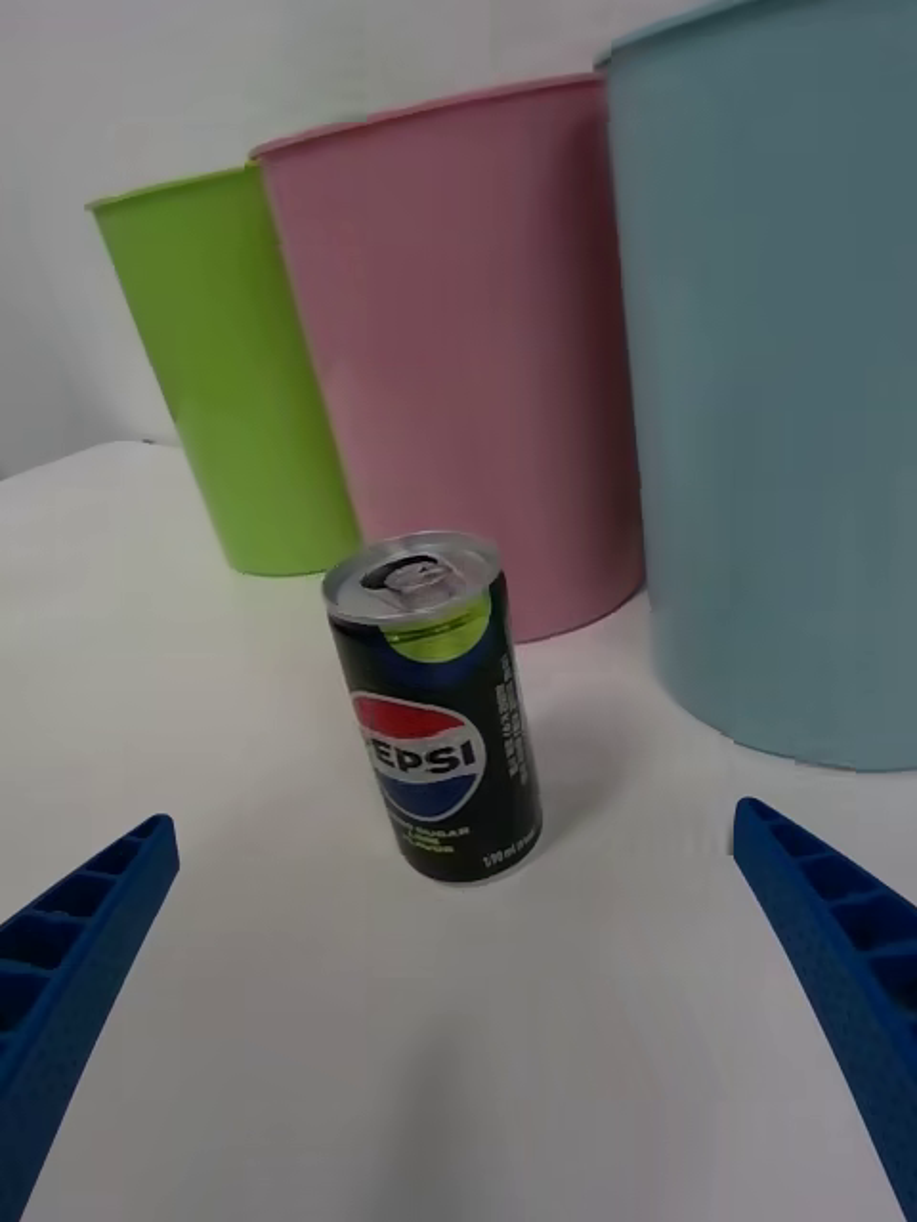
From the lens, the light blue bin at pixel (768,197) is about 18.1 cm away.
The can at pixel (425,646) has a width of 4.8 cm.
End to end, the can at pixel (425,646) spans about 11.2 cm.
From the lens, the can at pixel (425,646) is about 19.8 cm away.
